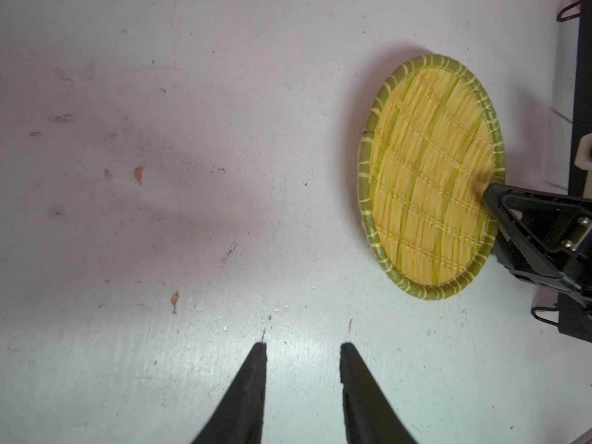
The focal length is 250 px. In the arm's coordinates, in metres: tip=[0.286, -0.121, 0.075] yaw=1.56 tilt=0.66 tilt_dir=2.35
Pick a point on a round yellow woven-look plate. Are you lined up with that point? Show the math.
Round yellow woven-look plate: pixel (430, 161)
Spot straight below the gripper: (252, 305)
Offset right in the image ≈ 0.150 m
Offset up in the image ≈ 0.094 m
Image right, in the arm's axes = (cos(yaw), sin(yaw)) = (cos(1.56), sin(1.56)) = (0.011, 1.000)
Image up, in the arm's axes = (-sin(yaw), cos(yaw)) = (-1.000, 0.011)
Move = offset right · image right + offset up · image up = 0.150 · (0.011, 1.000) + 0.094 · (-1.000, 0.011) = (-0.092, 0.151) m
Goal = tip + move = (0.286, -0.121) + (-0.092, 0.151) = (0.194, 0.030) m
Distance to move = √((-0.092)² + 0.151²) = 0.177 m
Lined up (within 0.02 m)? 0.177 ≥ 0.02, so no
